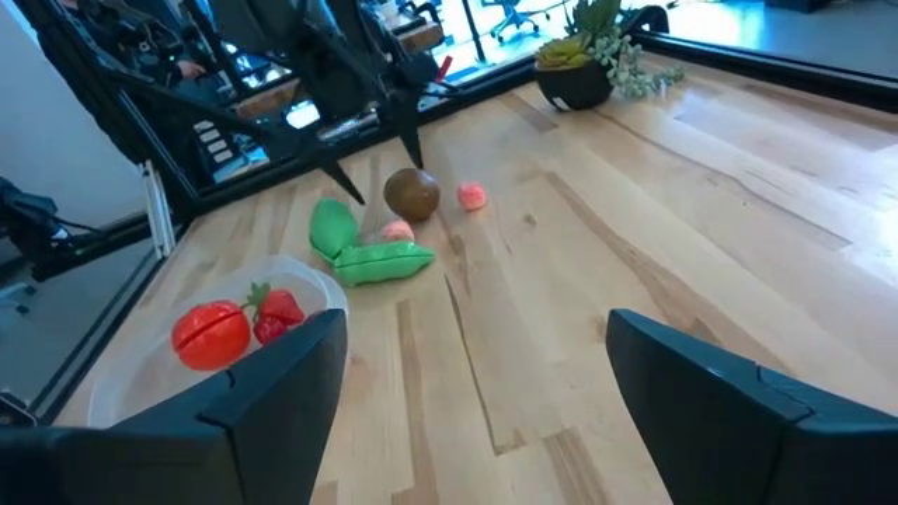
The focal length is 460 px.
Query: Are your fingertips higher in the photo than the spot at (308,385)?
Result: yes
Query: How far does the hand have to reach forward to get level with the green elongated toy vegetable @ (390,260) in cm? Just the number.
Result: 25.4
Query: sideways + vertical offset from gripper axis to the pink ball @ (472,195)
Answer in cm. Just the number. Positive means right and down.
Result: 1.2, 4.4
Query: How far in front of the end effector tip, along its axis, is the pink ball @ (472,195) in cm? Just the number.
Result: 32.2
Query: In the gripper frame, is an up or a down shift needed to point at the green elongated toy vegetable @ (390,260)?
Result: down
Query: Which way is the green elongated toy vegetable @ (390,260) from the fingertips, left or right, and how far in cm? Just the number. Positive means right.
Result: -5.8
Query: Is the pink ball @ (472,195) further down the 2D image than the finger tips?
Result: no
